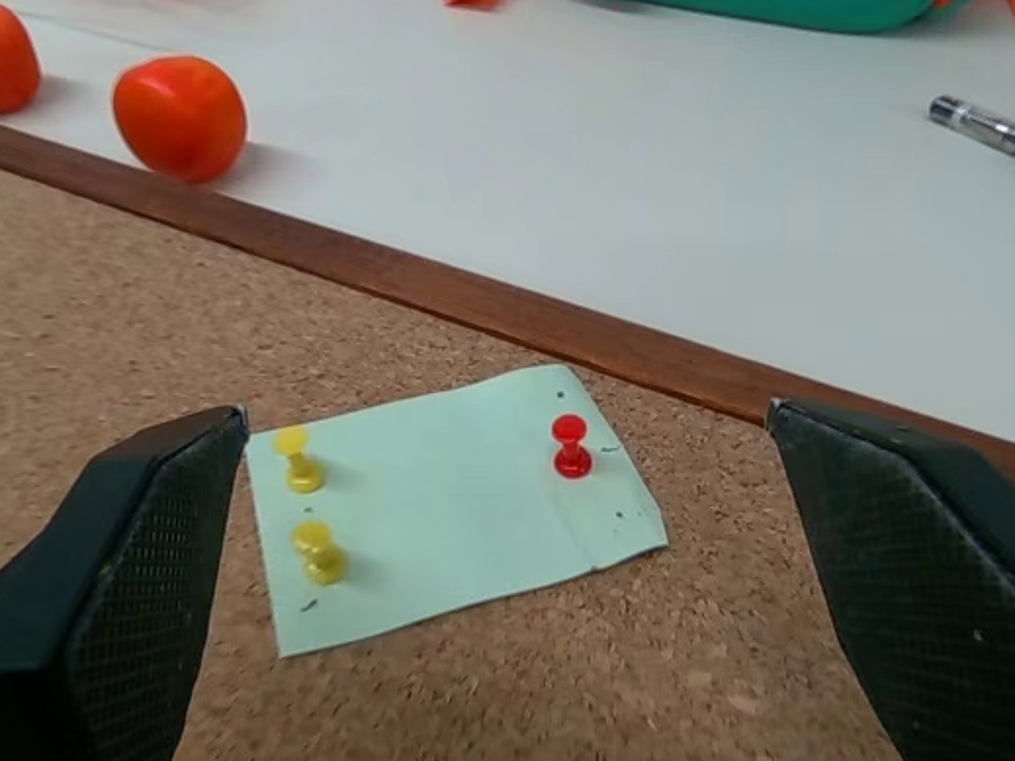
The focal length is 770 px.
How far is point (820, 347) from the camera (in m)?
0.199
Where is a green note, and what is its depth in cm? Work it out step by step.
Pixel: (454, 507)
Endpoints: (260, 548), (631, 458)
Span in the image = √((631 − 260)² + (548 − 458)²) = 382 px
Physical span ≈ 7.5 cm
Depth = focal length × physical span ÷ span in the image = 770 × 7.5 ÷ 382 = 15.1 cm
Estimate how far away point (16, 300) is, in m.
0.192
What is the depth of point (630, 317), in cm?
20.7
